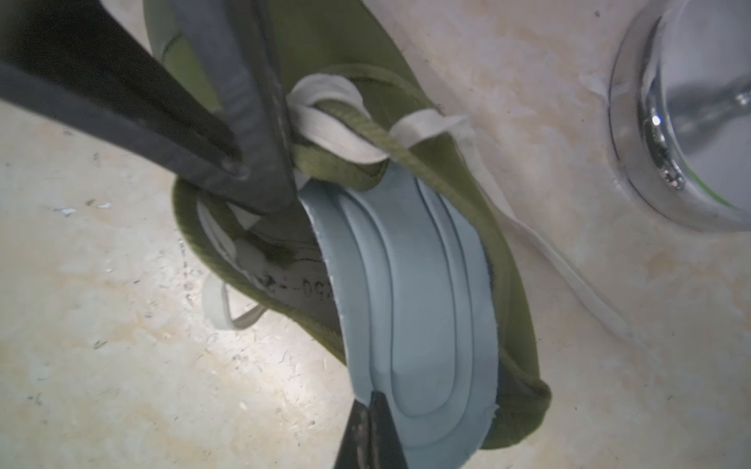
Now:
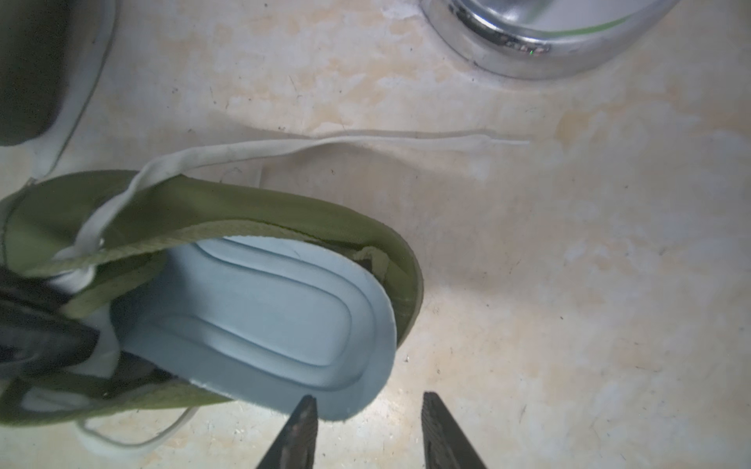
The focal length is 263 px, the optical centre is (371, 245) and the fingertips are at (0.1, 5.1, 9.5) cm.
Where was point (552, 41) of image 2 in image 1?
[687, 181]
